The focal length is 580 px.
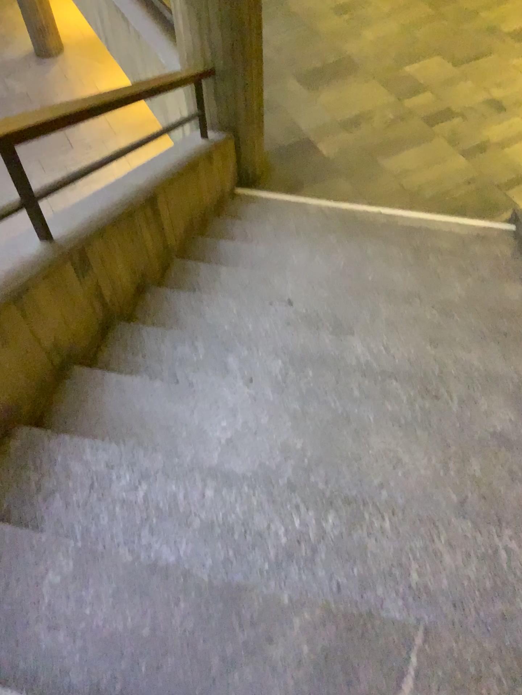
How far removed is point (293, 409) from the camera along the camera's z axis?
2020mm

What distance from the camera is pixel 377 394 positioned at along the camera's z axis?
2.18 metres

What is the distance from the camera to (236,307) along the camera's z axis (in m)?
2.69

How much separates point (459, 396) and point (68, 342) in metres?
1.47

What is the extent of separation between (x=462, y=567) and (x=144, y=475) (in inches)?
35.4

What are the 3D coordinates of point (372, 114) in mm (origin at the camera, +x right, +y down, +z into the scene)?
(960, -1932, 4910)

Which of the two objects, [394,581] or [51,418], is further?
[51,418]

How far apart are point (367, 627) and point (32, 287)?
1330 millimetres

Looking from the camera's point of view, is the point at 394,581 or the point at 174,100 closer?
the point at 394,581

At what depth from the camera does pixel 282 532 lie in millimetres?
1563

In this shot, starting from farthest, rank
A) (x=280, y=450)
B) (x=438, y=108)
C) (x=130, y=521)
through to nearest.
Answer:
(x=438, y=108) → (x=280, y=450) → (x=130, y=521)

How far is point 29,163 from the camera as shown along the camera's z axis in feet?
7.29

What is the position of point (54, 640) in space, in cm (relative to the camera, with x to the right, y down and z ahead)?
(-46, 67, 129)

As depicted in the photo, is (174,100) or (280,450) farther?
(174,100)

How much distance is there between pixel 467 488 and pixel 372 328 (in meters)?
1.01

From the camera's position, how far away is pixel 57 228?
7.16 feet

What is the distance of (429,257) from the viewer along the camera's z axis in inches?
135

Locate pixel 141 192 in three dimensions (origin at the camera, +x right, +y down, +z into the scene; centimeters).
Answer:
(-52, -65, 254)

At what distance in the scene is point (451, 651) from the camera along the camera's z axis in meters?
1.28

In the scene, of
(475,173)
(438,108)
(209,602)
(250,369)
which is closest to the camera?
(209,602)

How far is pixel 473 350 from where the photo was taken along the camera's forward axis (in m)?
2.51

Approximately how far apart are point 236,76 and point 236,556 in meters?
3.11

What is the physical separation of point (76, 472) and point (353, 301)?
1.65 metres
